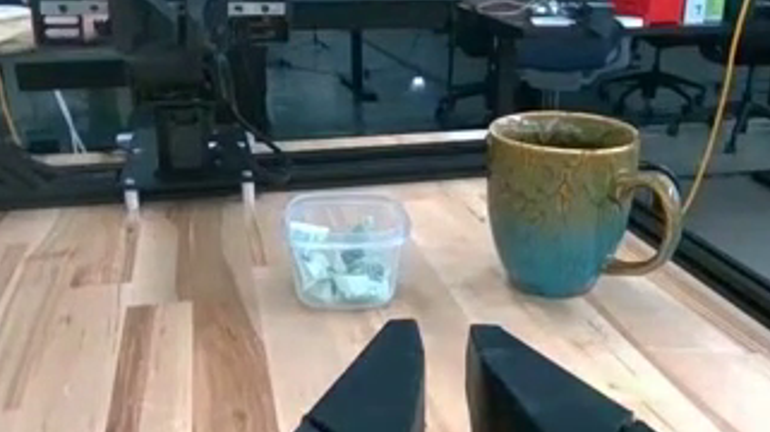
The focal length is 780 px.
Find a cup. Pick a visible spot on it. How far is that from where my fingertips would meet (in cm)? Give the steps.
Where the fingertips would meet: pixel (455, 350), depth ≈ 10.9 cm
Cup: pixel (567, 176), depth ≈ 49.3 cm
Forward = object depth − fingertip depth = 49.3 − 10.9 = 38.4 cm
Right of the fingertips ≈ 10.8 cm
Down from the fingertips ≈ -4.4 cm
Total distance = √(forward² + right² + down²) = √(38.4² + 10.8² + (-4.4)²) = 40.1 cm
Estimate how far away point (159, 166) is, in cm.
74.0
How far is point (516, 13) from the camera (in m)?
2.607
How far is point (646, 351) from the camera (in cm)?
48.4
